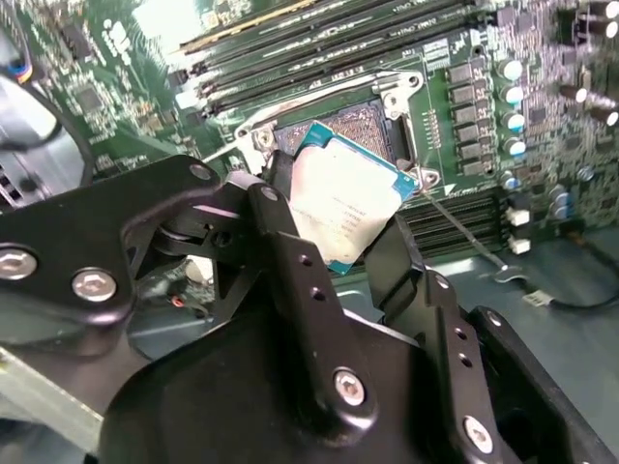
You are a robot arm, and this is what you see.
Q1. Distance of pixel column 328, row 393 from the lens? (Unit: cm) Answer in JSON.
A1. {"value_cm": 5.8}

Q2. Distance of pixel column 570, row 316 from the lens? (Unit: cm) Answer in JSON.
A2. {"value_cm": 19.3}

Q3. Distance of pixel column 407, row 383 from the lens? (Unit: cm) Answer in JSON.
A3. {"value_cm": 7.8}

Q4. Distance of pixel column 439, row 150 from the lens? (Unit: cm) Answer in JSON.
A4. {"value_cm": 21.0}

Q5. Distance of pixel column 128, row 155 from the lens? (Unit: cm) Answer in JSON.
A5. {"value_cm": 22.5}

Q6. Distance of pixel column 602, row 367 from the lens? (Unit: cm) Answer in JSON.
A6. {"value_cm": 16.7}

